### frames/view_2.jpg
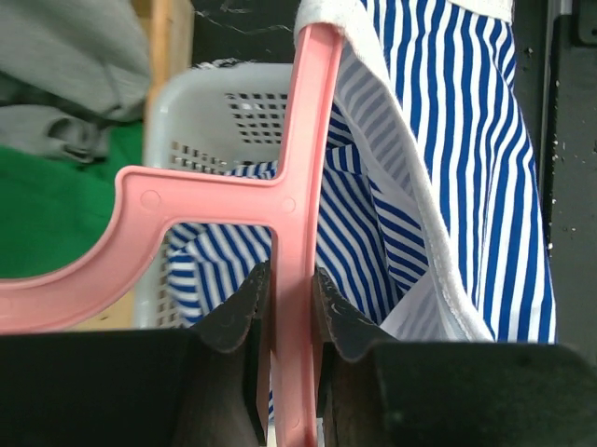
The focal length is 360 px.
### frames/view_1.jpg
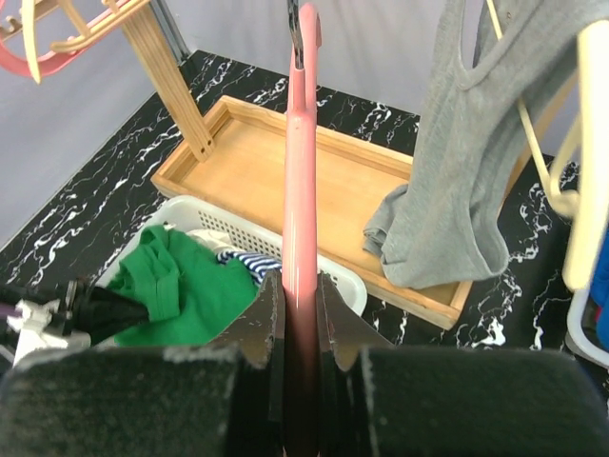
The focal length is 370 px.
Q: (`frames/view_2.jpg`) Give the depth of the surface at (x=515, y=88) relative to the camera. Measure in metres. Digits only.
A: 0.355
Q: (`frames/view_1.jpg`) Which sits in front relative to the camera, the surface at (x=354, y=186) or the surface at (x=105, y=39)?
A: surface at (x=354, y=186)
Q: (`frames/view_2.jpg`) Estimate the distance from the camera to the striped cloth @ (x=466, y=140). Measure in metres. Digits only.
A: 0.167
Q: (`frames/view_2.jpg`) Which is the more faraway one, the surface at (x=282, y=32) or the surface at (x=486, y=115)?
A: surface at (x=282, y=32)
